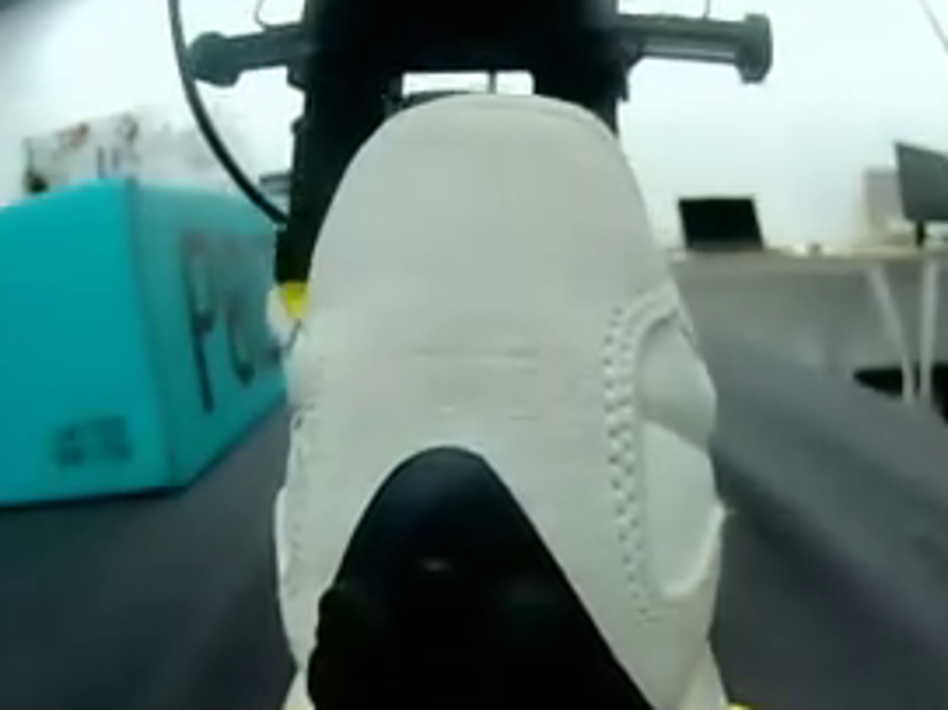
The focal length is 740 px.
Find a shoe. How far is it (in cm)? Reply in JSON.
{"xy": [498, 316], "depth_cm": 9.1}
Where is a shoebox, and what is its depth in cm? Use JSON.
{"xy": [64, 344], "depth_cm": 31.3}
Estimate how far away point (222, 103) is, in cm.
280.2
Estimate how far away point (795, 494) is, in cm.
27.0
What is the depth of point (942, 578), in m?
0.19
